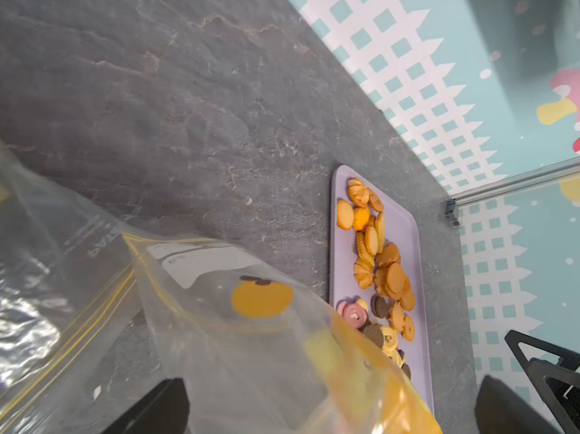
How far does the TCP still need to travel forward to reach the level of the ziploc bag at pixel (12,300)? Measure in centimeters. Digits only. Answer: 8
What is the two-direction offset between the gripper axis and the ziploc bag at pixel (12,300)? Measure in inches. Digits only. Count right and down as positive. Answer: (-7, 1)
